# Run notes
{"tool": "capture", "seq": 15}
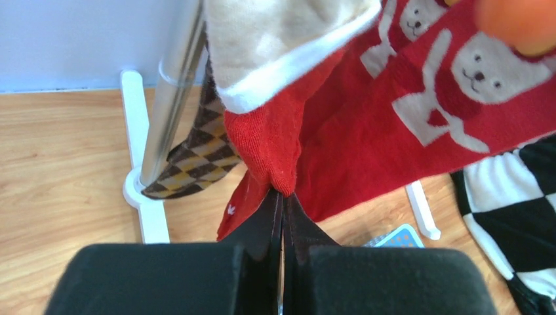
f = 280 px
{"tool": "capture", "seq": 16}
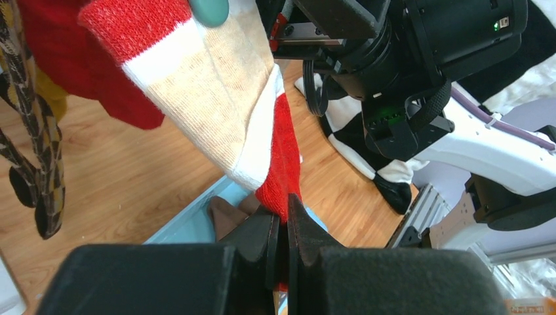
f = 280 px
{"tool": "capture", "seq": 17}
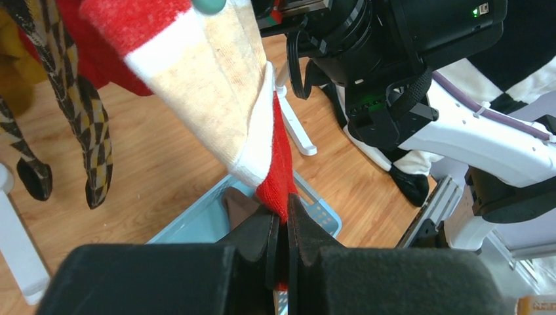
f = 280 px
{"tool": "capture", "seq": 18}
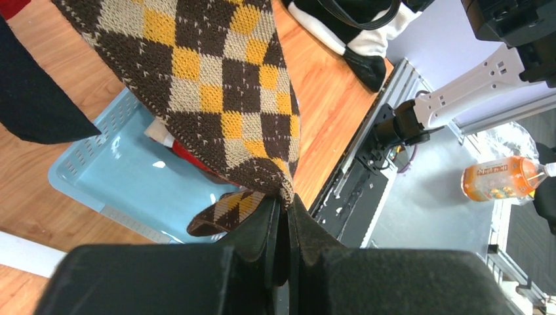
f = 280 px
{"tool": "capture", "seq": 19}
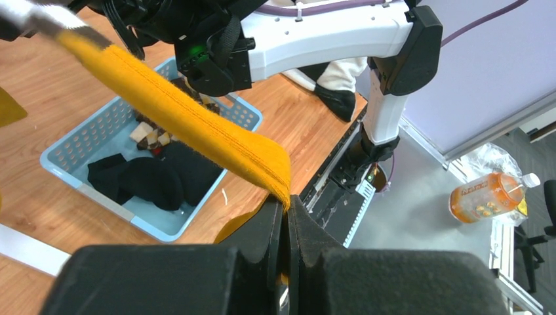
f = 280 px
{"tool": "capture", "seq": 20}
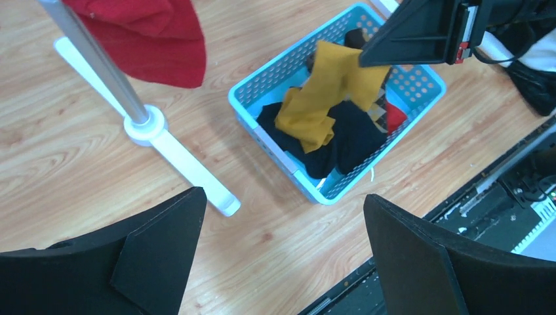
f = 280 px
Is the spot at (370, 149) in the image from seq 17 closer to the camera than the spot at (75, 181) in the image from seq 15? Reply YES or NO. NO.
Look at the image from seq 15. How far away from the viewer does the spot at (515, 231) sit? 60.9 centimetres.
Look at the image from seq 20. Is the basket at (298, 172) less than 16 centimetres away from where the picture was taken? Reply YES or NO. NO.
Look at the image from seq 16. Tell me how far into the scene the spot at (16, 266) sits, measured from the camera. 36.9 centimetres.
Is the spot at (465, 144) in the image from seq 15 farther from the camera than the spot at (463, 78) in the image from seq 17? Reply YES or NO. NO.
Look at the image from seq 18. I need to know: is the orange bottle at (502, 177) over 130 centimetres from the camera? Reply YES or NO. NO.
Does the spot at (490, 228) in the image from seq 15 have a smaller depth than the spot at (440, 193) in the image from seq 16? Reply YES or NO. YES.
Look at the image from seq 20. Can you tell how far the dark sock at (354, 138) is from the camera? 42.4 centimetres.
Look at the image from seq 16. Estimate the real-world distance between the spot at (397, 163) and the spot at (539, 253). 48.9 centimetres.
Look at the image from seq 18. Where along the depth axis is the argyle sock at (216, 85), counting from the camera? 10.7 centimetres.
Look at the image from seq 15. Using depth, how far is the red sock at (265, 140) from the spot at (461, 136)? 12.4 centimetres.
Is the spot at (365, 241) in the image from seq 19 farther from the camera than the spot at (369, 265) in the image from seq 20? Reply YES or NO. YES.
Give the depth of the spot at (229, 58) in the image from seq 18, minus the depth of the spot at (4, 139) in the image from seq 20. -28.8 centimetres.
